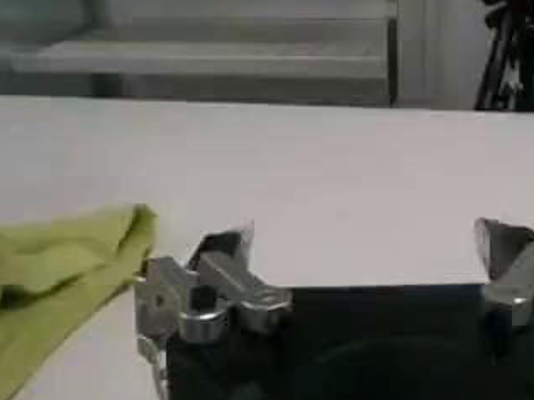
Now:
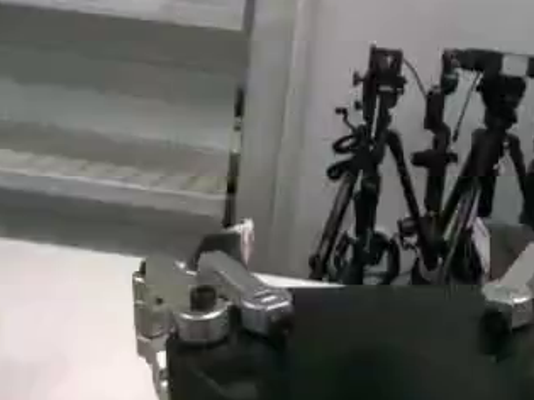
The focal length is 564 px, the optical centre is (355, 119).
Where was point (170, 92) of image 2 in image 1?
out of view
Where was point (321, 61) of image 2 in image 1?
out of view
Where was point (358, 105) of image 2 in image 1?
out of view
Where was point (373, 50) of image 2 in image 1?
out of view
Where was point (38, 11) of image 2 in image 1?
out of view
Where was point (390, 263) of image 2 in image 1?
out of view
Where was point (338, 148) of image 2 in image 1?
out of view
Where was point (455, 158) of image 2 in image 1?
out of view
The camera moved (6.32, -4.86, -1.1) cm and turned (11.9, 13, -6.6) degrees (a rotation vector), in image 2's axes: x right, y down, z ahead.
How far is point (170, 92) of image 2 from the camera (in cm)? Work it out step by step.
Match in image 1: out of view, so can't triangulate
Depth ~ 144.1 cm
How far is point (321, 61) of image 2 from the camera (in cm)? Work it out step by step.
Match in image 1: out of view, so can't triangulate
Depth ~ 159.9 cm
